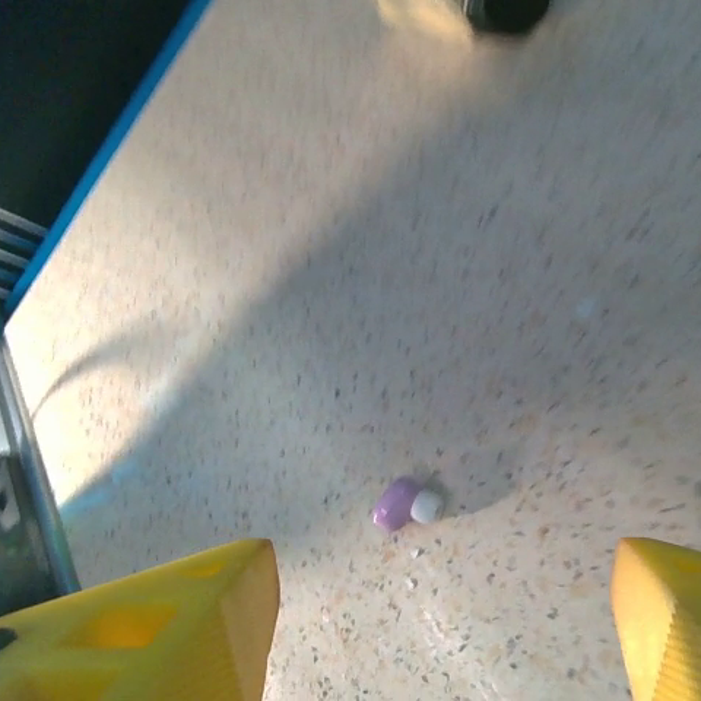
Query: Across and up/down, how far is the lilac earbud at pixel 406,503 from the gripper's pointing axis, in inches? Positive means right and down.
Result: (-0.5, 2.7)
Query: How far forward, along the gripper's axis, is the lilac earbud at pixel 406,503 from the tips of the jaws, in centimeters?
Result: 9.6
